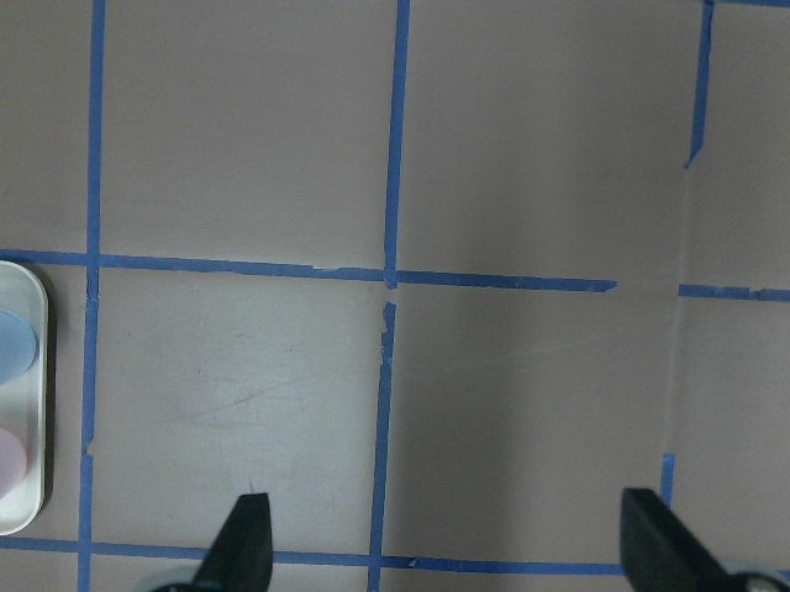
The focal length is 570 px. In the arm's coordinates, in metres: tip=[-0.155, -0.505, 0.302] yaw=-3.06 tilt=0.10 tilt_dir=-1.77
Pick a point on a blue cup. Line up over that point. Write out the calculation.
Blue cup: pixel (17, 338)
Spot straight below the gripper: (406, 363)
Gap right in the picture ≈ -0.301 m
Gap up in the picture ≈ 0.028 m
Picture right, in the arm's axes = (cos(yaw), sin(yaw)) = (cos(-3.06), sin(-3.06)) = (-0.997, -0.082)
Picture up, in the arm's axes = (-sin(yaw), cos(yaw)) = (0.082, -0.997)
Move = gap right × picture right + gap up × picture up = -0.301 × (-0.997, -0.082) + 0.028 × (0.082, -0.997) = (0.302, -0.003) m
Target = tip + move = (-0.155, -0.505) + (0.302, -0.003) = (0.147, -0.508) m
Distance to move = √(0.302² + (-0.003)²) = 0.302 m
Lined up before moving (within 0.02 m)? 0.302 ≥ 0.02, so no
